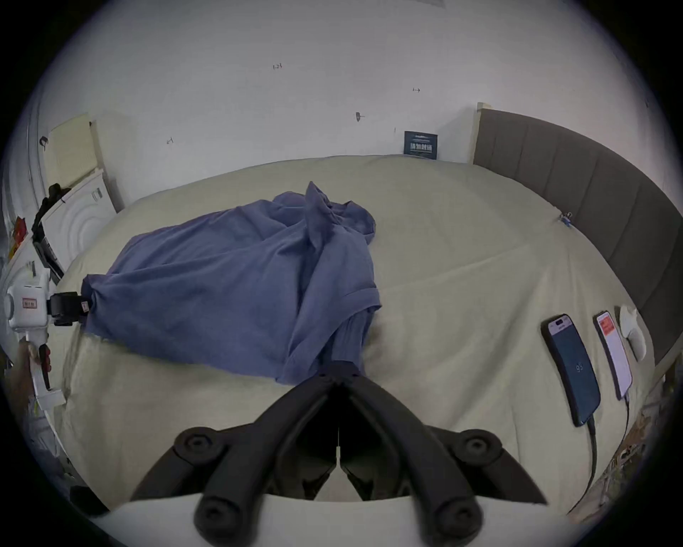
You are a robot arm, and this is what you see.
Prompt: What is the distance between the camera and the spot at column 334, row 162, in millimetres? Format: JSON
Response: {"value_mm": 690}

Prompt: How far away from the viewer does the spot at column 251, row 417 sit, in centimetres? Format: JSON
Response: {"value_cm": 12.6}

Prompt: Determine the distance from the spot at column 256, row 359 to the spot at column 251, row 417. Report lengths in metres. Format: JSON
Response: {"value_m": 0.051}

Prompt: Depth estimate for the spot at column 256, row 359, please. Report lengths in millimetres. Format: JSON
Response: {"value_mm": 155}

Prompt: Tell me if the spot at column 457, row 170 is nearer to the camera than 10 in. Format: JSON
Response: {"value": false}

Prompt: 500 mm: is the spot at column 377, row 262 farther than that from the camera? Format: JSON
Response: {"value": false}

